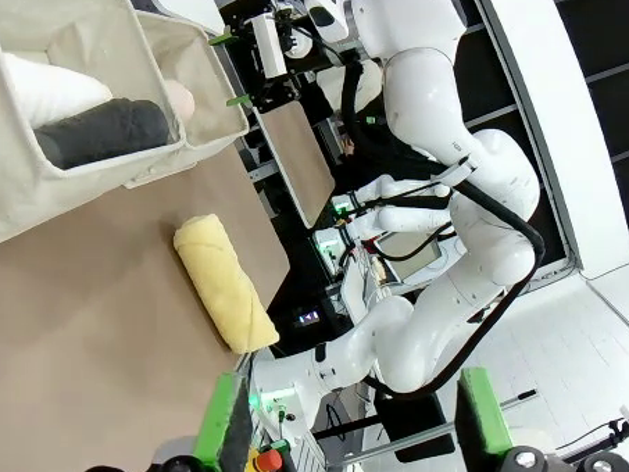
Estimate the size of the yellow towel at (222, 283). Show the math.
True span ≈ 21.4 cm
Endpoints: (190, 219), (256, 349)
Span in pixels = √((256 - 190)² + (349 - 219)²) = 146 px
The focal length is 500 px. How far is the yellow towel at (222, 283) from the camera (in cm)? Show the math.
Depth = focal length · true span / span in pixels = 500 · 21.4 / 146 = 73.3 cm
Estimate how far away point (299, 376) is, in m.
1.070
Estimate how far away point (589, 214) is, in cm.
414.9
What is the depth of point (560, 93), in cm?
381.0
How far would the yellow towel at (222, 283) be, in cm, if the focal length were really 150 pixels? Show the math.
Depth = focal length · true span / span in pixels = 150 · 21.4 / 146 = 22.0 cm
